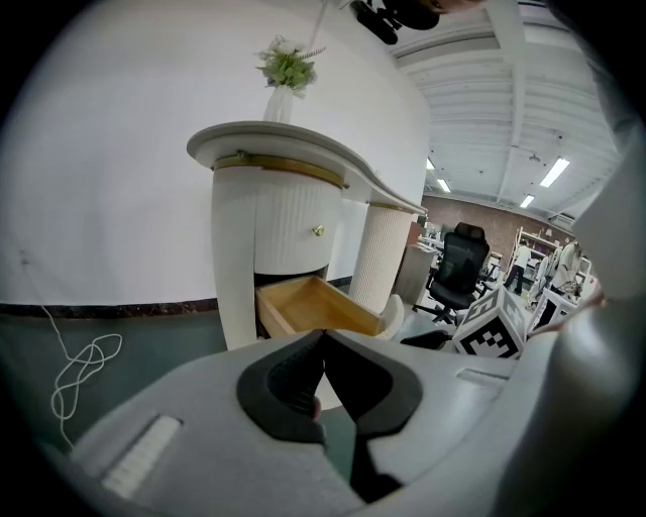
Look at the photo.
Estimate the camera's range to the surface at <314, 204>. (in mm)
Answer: 332 mm
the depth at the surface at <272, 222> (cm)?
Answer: 30.8 cm
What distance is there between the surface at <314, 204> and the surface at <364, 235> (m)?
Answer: 0.682 m
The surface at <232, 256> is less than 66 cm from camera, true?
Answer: Yes
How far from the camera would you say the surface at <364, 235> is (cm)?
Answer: 95.0 cm
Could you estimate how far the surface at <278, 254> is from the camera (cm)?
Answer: 33.4 cm
